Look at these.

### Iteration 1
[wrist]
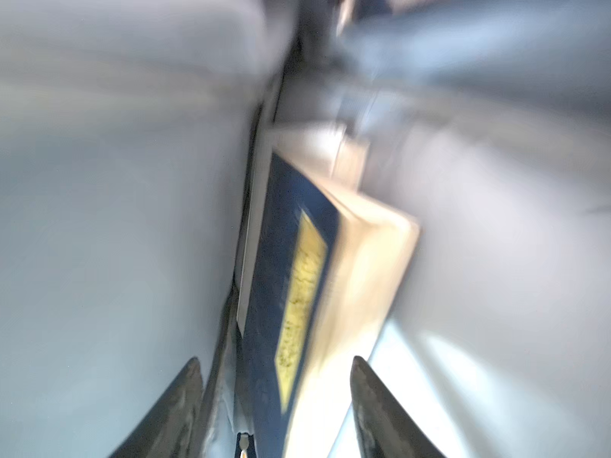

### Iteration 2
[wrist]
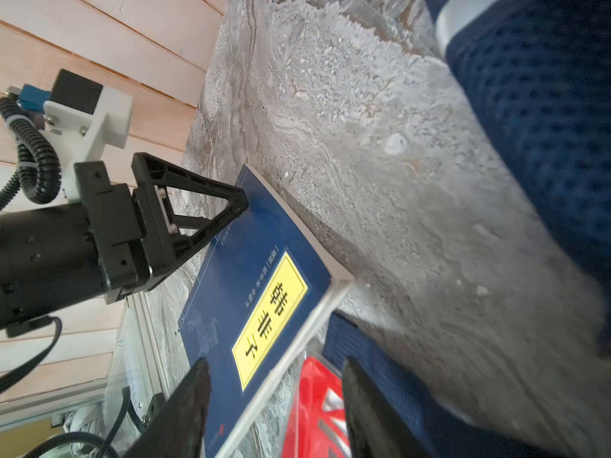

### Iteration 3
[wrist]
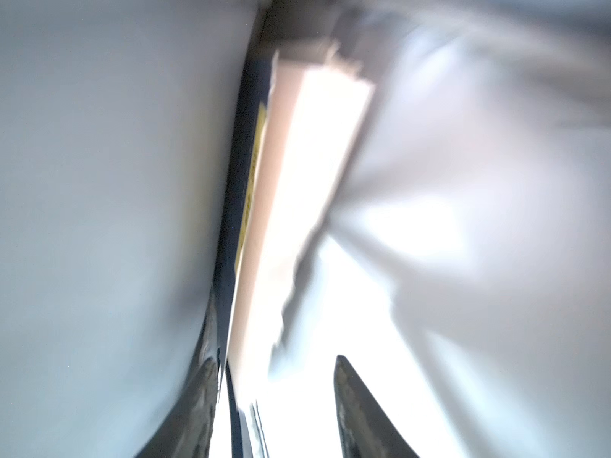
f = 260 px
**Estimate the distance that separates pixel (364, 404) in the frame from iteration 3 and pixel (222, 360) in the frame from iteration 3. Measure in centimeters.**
About 10.3 cm, straight-line.

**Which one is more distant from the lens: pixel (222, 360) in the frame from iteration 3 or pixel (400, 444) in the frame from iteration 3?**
Probably pixel (222, 360) in the frame from iteration 3.

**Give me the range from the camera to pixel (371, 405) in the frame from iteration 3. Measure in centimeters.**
Close to 7.3 cm.

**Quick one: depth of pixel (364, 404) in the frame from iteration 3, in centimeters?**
It's about 7.5 cm away.

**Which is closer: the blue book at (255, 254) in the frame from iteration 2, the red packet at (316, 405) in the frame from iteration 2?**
Going with the red packet.

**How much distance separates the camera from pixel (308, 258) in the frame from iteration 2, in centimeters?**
Depth: 14.9 cm.

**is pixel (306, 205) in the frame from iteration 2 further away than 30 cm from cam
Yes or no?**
no

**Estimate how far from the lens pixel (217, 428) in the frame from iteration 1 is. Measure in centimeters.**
That's 22.0 cm.

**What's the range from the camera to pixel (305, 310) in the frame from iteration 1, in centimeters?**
It's 10.8 cm away.

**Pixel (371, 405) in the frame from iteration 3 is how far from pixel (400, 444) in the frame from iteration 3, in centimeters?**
Close to 1.1 cm.

